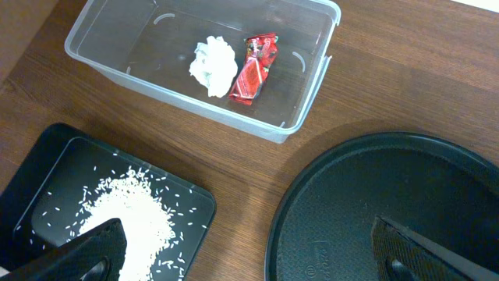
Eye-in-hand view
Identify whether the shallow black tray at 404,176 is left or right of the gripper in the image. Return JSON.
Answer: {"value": "right"}
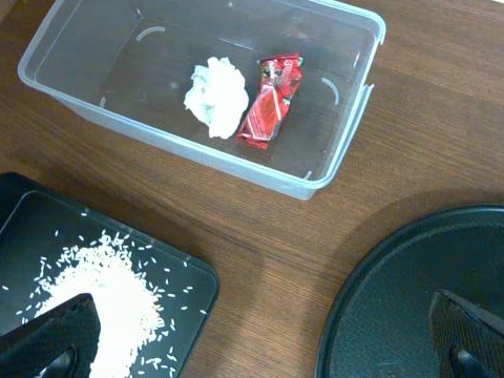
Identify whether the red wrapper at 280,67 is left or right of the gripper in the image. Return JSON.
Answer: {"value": "right"}
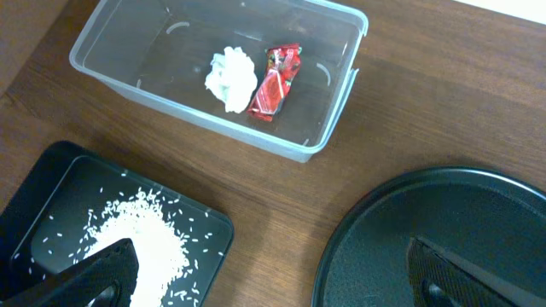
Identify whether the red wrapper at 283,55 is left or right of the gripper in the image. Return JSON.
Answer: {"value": "right"}
